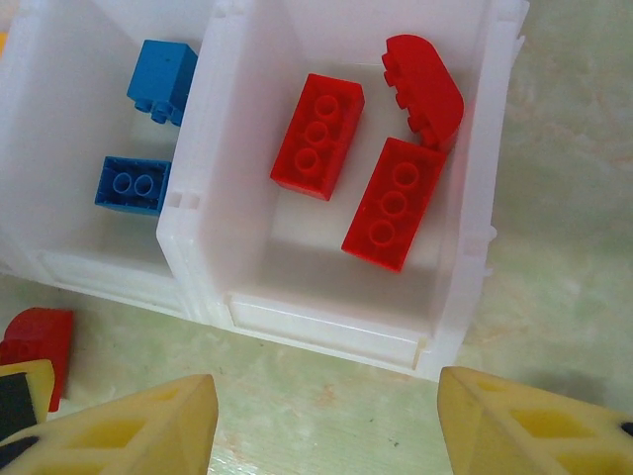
What distance is the spot at column 568, row 290 from the camera at?
=> In camera coordinates, the spot at column 568, row 290 has a depth of 19.3 centimetres.
Guess how far the spot at column 311, row 23 is from the lens.
=> The camera sees the spot at column 311, row 23 at a depth of 20.6 centimetres.
How much distance separates the camera from the spot at column 542, row 71?
=> From where the picture was taken, the spot at column 542, row 71 is about 21.2 centimetres away.
Give me the range from the camera to the spot at column 34, row 45.
=> From the look of it, the spot at column 34, row 45 is 20.1 centimetres from the camera.
How far is the spot at column 33, row 219 from the spot at column 542, row 71?
=> A string stretched from the spot at column 33, row 219 to the spot at column 542, row 71 would measure 29.6 centimetres.
